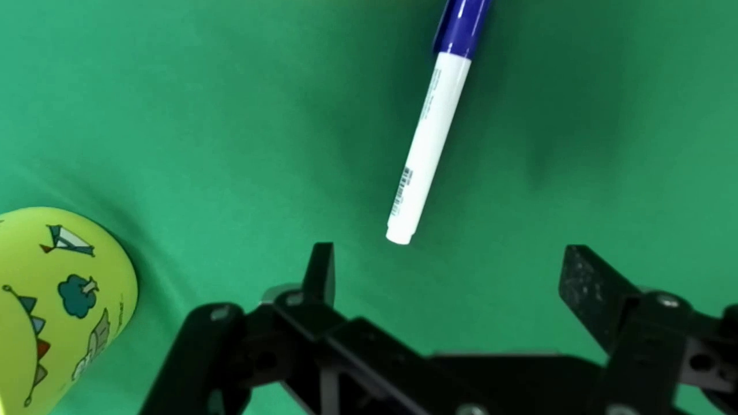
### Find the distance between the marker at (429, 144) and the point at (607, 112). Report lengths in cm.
9.8 cm

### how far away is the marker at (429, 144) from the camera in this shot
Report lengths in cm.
20.4 cm

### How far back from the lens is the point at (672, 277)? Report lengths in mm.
251 mm

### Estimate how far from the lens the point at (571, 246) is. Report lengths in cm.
15.4 cm

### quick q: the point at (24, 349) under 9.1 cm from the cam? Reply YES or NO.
NO

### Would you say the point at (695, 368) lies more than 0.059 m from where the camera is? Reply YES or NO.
YES

